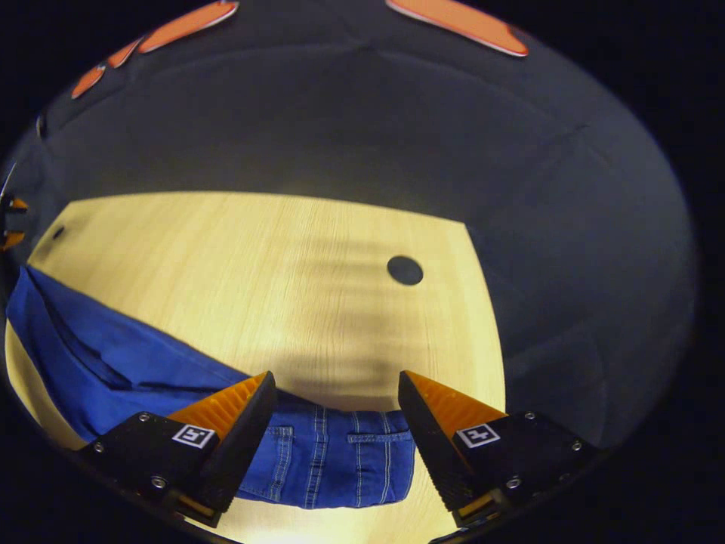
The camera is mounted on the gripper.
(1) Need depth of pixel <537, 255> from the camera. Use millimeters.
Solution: Close to 435 mm.
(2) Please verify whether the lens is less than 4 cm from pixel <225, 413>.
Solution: nope
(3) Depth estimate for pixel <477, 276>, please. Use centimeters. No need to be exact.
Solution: Around 38 cm.
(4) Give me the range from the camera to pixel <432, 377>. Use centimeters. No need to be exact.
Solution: Somewhere near 25 cm.
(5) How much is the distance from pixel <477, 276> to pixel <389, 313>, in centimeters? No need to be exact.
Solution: Somewhere around 19 cm.
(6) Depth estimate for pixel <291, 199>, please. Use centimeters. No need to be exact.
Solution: It's roughly 39 cm from the lens.
